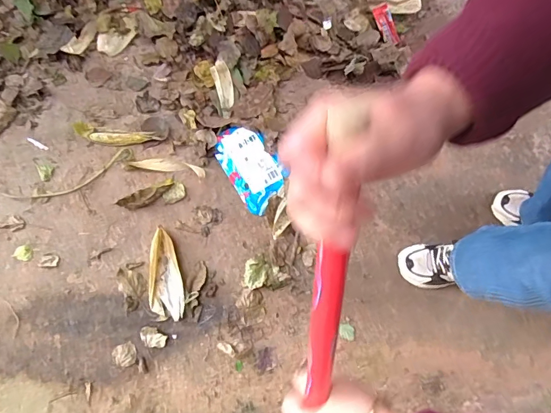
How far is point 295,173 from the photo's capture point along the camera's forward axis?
0.722ft

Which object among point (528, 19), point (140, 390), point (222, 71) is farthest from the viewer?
point (222, 71)

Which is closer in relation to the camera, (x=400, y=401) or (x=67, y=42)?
(x=400, y=401)

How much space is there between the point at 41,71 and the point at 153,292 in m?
0.636

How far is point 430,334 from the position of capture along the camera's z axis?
0.964 metres

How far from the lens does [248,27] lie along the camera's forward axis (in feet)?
3.345

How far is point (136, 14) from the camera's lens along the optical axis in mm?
1048

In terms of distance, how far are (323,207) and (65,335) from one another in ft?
2.952

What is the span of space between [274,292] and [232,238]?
0.527ft

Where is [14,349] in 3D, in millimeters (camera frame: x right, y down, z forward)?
(-581, 318, 903)

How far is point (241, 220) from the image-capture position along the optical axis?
0.981 meters

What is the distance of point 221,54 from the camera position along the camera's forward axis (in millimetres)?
1011

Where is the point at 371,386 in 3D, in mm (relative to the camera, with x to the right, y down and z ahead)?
(218, 407, 920)

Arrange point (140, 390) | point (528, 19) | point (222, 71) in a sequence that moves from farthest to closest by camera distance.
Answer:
point (222, 71)
point (140, 390)
point (528, 19)

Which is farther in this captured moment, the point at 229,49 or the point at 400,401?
the point at 229,49

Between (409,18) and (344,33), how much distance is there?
21.7 cm

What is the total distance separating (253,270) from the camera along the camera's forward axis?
937 millimetres

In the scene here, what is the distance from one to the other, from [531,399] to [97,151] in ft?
3.950

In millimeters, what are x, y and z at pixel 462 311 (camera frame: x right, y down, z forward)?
(453, 254, 985)

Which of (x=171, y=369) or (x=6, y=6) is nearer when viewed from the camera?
(x=171, y=369)

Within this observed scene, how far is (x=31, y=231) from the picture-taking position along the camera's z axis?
963 mm

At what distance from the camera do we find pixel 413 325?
0.959 metres

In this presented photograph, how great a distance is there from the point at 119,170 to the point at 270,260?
1.399 ft
